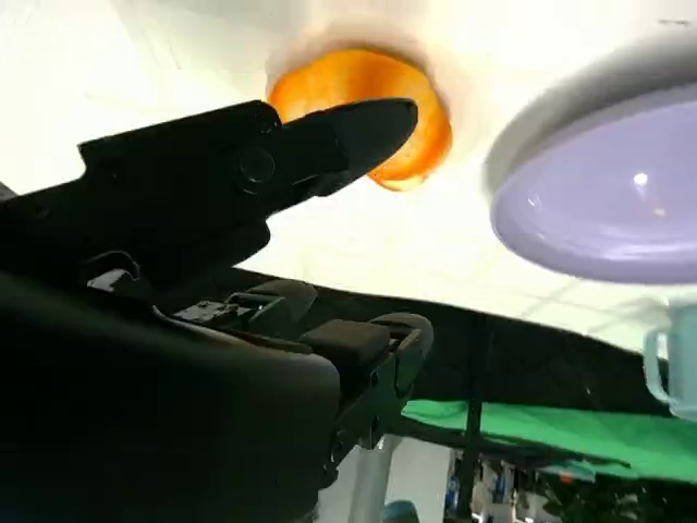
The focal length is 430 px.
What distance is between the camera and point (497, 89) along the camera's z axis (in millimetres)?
218

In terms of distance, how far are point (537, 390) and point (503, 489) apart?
4.89 metres

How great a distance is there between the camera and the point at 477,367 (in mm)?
820

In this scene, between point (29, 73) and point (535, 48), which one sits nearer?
point (535, 48)

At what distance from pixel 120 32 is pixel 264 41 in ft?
0.27

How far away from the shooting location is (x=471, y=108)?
0.23 m

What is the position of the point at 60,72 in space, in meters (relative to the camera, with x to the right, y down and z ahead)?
(-0.184, -0.124, 0.270)

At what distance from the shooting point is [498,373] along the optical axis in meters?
0.82

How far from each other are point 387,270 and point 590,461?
95.7 cm

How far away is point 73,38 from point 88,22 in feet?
0.07

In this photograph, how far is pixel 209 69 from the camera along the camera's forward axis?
0.799ft

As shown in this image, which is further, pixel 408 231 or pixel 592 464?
pixel 592 464

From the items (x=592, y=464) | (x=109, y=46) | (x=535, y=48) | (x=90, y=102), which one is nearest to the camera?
(x=535, y=48)

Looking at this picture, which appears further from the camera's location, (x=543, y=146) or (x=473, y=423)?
(x=473, y=423)

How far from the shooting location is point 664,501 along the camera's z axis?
3.07m

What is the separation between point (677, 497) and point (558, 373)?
10.786 feet

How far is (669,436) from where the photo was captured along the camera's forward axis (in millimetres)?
782

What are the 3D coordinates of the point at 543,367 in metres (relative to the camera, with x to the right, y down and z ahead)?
(0.376, 0.198, 0.820)

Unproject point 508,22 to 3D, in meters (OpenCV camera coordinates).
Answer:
(0.069, -0.106, 0.184)

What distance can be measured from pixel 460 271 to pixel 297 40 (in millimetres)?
287

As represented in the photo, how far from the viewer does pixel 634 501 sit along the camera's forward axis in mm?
3181

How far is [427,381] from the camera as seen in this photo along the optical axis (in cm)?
82.4

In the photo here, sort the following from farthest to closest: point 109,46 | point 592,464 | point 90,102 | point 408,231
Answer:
point 592,464 → point 408,231 → point 90,102 → point 109,46
